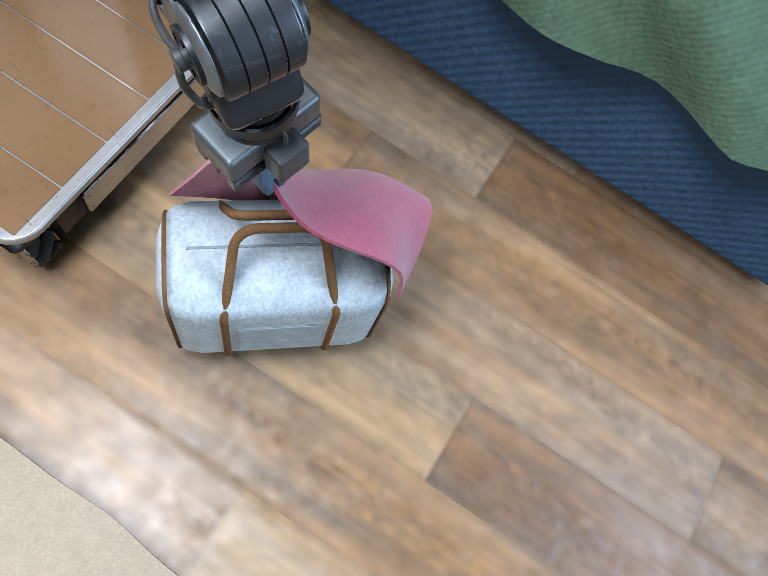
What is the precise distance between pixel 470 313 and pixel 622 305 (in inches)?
10.70

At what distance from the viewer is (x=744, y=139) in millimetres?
899

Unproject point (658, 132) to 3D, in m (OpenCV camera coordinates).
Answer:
(0.427, -0.242, 1.087)

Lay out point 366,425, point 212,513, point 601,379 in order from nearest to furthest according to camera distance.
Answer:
point 212,513, point 366,425, point 601,379

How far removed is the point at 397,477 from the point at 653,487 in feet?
1.34

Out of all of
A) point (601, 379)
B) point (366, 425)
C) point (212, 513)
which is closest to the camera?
point (212, 513)

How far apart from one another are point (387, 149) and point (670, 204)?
19.51 inches

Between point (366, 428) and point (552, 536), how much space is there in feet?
1.05

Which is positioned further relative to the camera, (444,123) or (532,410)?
(444,123)

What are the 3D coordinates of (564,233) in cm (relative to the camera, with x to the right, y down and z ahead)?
(31.5, -9.5, 122.0)

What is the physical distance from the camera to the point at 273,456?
1.01m

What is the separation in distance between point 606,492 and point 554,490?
85 mm

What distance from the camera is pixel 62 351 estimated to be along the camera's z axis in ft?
3.31

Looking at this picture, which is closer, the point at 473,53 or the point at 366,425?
the point at 366,425

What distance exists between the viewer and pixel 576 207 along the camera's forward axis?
1243mm

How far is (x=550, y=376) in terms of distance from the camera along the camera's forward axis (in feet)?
3.69

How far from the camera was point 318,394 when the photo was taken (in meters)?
1.05

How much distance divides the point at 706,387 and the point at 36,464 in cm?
103.5

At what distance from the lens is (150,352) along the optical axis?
1028mm

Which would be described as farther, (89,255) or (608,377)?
(608,377)

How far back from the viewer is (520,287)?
1.17 metres

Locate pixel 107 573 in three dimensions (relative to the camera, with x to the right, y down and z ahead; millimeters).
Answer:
(-360, 372, 909)

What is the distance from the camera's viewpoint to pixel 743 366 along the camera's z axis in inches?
46.96
